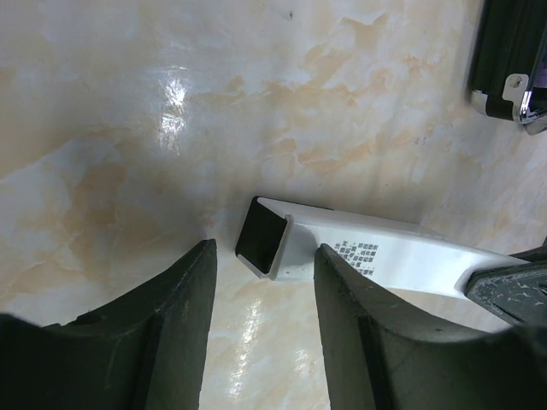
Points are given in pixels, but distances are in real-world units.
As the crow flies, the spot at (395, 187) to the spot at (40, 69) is 7 inches.
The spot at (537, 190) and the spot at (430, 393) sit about 16 inches from each other.
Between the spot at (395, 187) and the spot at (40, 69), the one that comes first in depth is the spot at (40, 69).
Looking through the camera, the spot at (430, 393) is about 2 inches away.
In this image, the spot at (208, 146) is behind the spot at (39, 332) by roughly 4 inches.
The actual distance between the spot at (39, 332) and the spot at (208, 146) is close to 4 inches.
